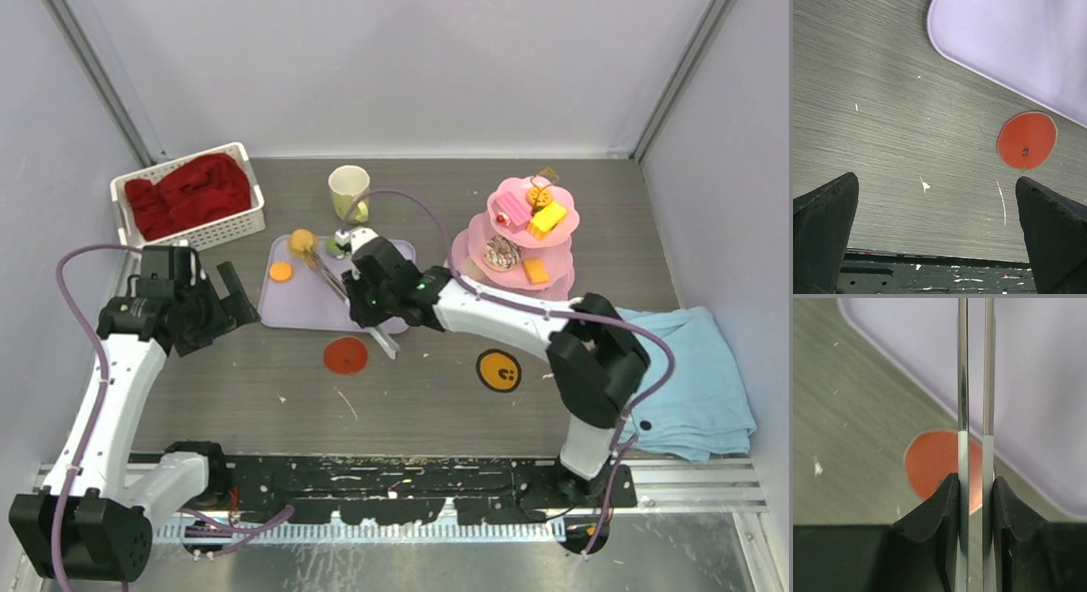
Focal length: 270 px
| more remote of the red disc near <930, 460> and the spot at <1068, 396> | the red disc near <930, 460> |
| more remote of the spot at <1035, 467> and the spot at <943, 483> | the spot at <1035, 467> |
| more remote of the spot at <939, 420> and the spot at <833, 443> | the spot at <833, 443> |
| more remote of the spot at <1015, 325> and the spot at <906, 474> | the spot at <906, 474> |
